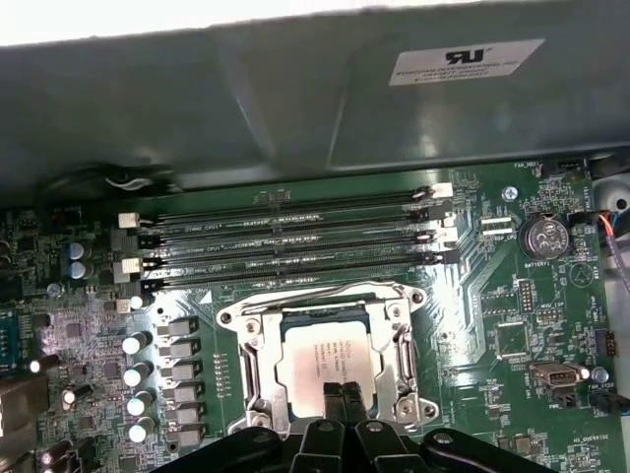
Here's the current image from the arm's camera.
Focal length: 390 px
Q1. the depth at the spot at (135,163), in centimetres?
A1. Approximately 15 centimetres.

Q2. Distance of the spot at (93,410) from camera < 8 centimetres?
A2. no

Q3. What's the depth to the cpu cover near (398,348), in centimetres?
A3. 19 centimetres.

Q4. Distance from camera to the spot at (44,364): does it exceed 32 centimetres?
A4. no

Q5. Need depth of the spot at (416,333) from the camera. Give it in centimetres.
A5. Roughly 19 centimetres.

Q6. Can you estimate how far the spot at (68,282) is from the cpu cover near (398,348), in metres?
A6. I'd say 0.16 metres.

